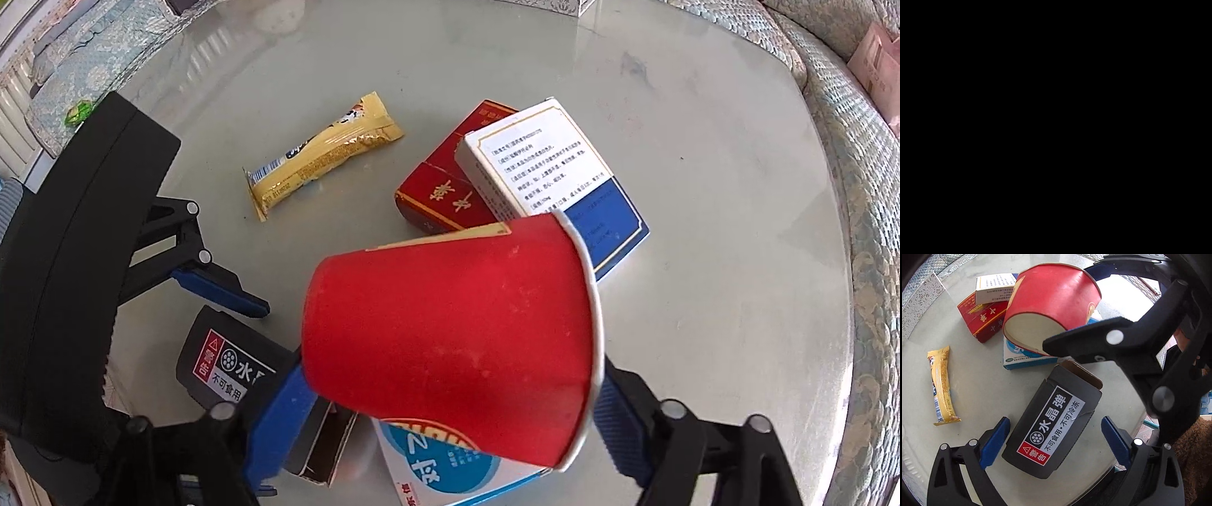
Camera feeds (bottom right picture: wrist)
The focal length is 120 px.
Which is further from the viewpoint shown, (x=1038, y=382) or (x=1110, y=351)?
(x=1038, y=382)

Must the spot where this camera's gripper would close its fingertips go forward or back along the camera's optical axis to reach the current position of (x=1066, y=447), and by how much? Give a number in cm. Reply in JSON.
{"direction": "back", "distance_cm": 3.8}

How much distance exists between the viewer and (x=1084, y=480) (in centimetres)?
11.5

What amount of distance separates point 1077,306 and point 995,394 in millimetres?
113

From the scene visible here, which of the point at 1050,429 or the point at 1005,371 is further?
the point at 1005,371

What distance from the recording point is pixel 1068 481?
113 mm

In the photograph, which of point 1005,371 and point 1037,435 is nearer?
point 1037,435

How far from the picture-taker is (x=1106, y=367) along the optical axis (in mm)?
133

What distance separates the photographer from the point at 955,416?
10.3 cm

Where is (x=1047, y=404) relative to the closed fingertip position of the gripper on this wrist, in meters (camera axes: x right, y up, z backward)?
(-0.006, 0.019, 0.036)

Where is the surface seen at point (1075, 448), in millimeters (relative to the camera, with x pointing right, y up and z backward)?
(23, -72, -119)

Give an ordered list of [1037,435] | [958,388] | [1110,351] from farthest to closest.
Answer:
1. [958,388]
2. [1037,435]
3. [1110,351]

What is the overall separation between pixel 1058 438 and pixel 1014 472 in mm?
81

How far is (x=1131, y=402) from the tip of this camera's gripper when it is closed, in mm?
99

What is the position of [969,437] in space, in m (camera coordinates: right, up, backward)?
(-0.107, -0.066, -0.107)

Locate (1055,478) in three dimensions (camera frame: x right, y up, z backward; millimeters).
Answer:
(-1, -116, -112)

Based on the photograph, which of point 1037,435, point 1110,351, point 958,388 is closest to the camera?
point 1110,351

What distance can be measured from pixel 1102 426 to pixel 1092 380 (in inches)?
1.96

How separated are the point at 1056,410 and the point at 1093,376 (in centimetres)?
4.5

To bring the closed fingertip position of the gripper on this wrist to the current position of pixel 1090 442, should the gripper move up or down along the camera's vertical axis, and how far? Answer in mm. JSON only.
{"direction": "down", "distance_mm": 32}

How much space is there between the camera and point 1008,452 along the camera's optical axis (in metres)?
0.086

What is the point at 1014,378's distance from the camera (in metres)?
0.121

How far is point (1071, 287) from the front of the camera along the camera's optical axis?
0.061 m

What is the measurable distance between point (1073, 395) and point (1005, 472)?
126mm

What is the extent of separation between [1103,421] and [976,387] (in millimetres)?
144

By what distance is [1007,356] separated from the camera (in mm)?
102

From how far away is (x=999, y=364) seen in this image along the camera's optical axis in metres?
0.122
